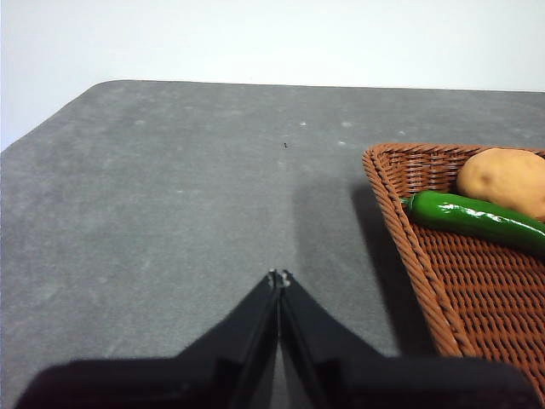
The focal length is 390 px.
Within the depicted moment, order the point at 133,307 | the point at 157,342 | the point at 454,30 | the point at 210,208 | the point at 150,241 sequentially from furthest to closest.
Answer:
the point at 454,30
the point at 210,208
the point at 150,241
the point at 133,307
the point at 157,342

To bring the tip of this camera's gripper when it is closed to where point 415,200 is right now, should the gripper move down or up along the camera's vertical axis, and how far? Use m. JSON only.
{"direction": "up", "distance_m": 0.031}

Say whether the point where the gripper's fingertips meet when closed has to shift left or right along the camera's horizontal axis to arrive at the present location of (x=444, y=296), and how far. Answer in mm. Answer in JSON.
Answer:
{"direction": "right", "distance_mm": 90}

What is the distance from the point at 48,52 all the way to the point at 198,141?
1.306ft

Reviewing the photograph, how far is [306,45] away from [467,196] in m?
0.48

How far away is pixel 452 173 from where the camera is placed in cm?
37.6

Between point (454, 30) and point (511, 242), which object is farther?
point (454, 30)

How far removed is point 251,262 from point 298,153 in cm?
21.4

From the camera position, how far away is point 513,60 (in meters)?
0.74

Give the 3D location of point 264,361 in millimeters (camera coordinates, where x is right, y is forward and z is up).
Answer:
(-4, 99, -40)

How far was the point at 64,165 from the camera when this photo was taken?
441mm

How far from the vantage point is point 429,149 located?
1.214 ft

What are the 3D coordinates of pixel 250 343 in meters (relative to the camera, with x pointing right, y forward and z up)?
(-0.006, 0.084, -0.030)

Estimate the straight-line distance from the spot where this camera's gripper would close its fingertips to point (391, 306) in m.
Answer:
0.18

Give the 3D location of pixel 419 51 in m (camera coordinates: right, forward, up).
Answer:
(0.262, 0.726, 0.287)

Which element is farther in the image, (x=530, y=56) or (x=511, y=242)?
(x=530, y=56)

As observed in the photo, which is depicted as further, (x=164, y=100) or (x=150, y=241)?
(x=164, y=100)

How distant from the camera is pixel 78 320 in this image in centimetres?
26.0

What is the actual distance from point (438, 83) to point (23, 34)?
765 mm

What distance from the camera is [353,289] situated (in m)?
0.29

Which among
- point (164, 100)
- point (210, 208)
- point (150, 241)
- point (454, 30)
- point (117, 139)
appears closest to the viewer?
point (150, 241)

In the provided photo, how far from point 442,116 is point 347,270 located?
1.413 feet

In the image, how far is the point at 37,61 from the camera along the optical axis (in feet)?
2.28

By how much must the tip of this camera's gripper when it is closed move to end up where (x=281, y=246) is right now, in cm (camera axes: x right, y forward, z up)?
(0.2, 20.2, -0.9)

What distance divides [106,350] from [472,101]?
2.305ft

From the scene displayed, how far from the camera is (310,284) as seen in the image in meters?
0.30

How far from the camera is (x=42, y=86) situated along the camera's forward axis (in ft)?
2.36
